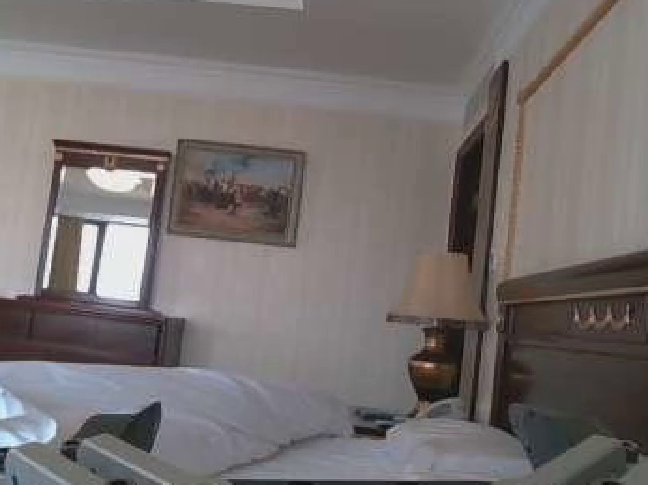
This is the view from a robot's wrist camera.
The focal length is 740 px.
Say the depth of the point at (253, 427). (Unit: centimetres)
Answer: 185 centimetres
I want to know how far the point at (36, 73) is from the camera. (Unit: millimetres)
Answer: 4500 millimetres
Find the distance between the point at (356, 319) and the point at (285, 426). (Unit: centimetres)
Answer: 234 centimetres
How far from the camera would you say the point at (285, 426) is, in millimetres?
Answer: 2034 millimetres
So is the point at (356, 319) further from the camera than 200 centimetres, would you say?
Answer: yes
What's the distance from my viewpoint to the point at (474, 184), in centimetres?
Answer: 408 centimetres
